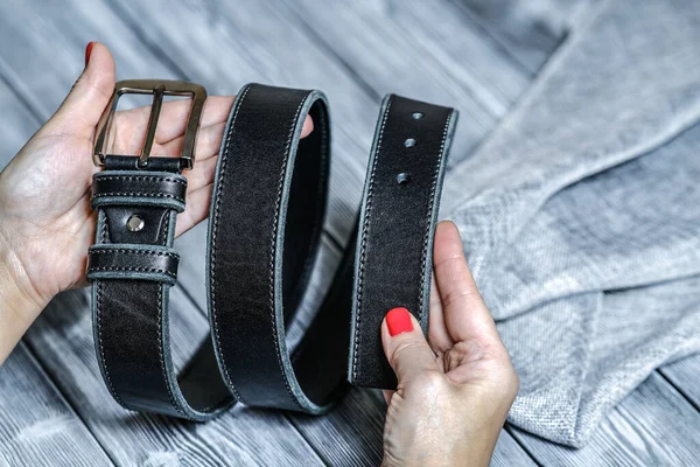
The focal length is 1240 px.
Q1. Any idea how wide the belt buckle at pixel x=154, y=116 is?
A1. 5.1 cm

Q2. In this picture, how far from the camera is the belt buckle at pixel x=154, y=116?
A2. 64.0 cm

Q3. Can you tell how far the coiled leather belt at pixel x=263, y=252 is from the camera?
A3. 60.2 cm

